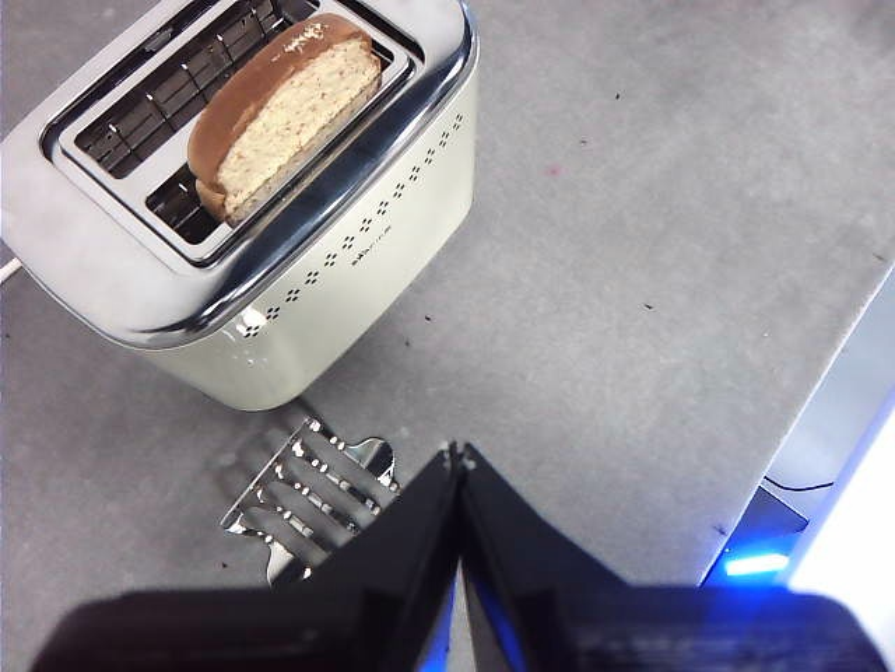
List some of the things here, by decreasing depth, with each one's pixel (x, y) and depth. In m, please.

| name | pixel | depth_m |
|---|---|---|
| cream toaster | [101, 207] | 0.304 |
| bread slice | [294, 93] | 0.271 |

